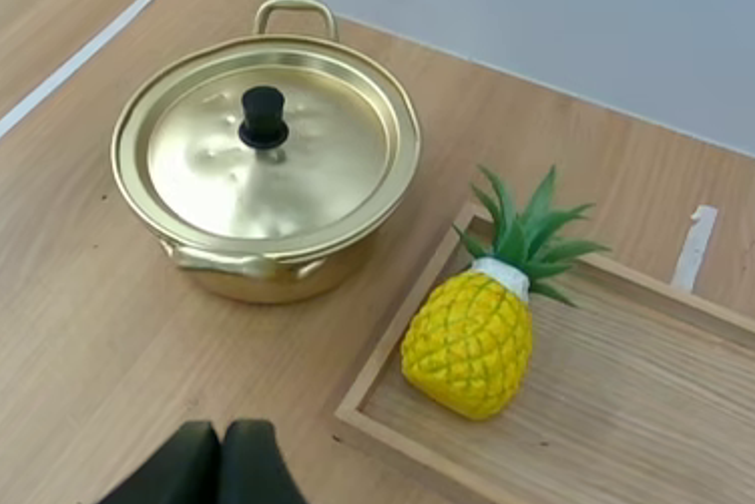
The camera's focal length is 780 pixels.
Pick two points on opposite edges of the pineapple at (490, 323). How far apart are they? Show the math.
Real size ≈ 12.5 cm
Endpoints: (452, 408), (554, 187)
Size in pixels = √((554 − 452)² + (408 − 187)²) = 243 px
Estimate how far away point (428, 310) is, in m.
0.380
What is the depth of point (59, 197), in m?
0.507
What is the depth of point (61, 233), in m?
0.489
